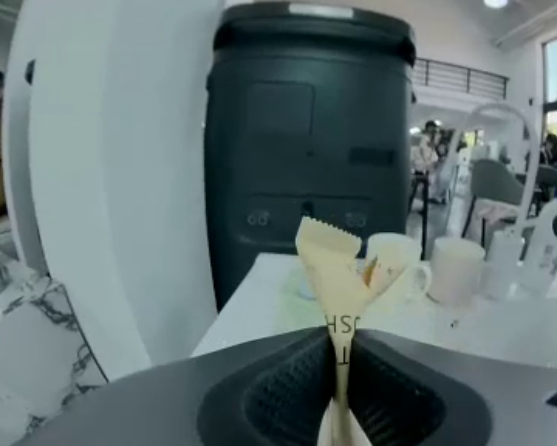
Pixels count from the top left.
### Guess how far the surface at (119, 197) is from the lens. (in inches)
about 11.5 inches

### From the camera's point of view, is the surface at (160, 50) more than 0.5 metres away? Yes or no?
no

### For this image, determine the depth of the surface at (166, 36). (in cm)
about 30.1 centimetres

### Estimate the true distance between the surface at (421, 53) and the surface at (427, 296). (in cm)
about 630.9 centimetres

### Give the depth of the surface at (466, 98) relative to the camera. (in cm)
about 415.5 centimetres

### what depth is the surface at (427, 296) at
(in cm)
about 32.1 centimetres

